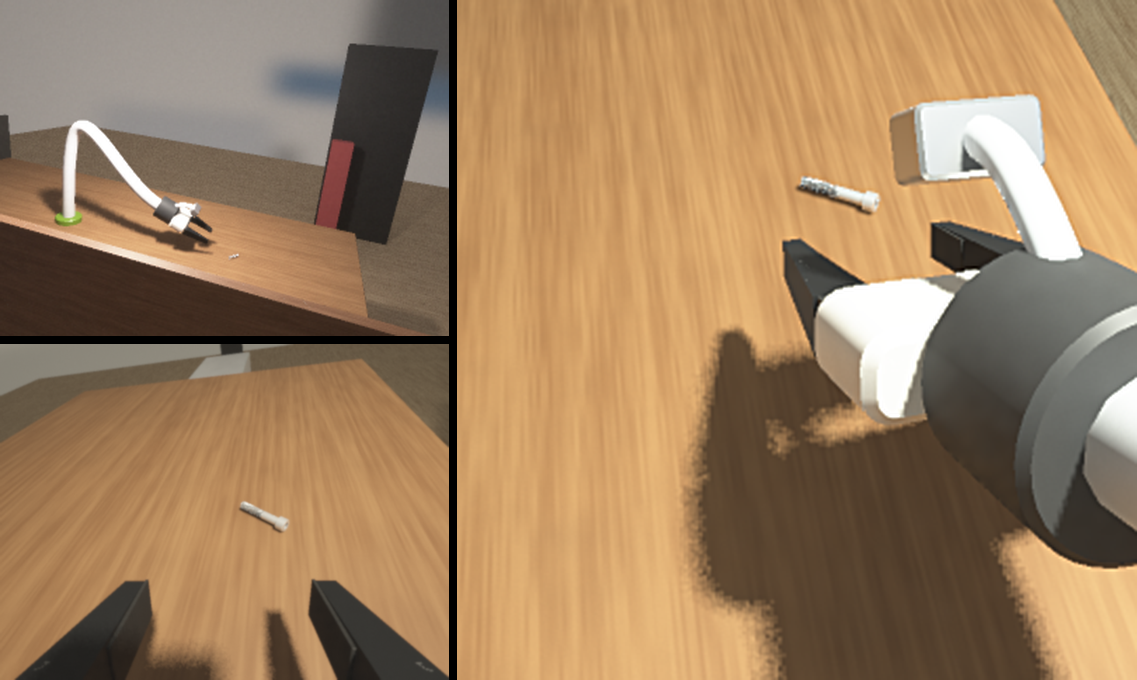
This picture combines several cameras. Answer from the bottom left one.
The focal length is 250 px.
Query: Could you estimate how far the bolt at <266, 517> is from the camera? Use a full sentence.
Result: From the lens, the bolt at <266, 517> is about 17.6 cm away.
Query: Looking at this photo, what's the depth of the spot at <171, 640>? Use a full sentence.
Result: The photo places the spot at <171, 640> at a depth of 12.9 cm.
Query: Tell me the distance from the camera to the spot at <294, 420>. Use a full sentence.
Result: The distance between the lens and the spot at <294, 420> is 29.7 cm.
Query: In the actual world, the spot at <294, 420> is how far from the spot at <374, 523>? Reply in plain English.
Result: Straight-line distance, the spot at <294, 420> to the spot at <374, 523>: 17.6 cm.
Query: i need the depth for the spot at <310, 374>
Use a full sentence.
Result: From where the picture was taken, the spot at <310, 374> is about 41.5 cm away.
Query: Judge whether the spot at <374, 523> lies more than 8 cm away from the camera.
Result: yep
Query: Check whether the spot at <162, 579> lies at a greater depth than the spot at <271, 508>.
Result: nope
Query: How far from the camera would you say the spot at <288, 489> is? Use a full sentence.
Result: From where the picture was taken, the spot at <288, 489> is about 20.6 cm away.
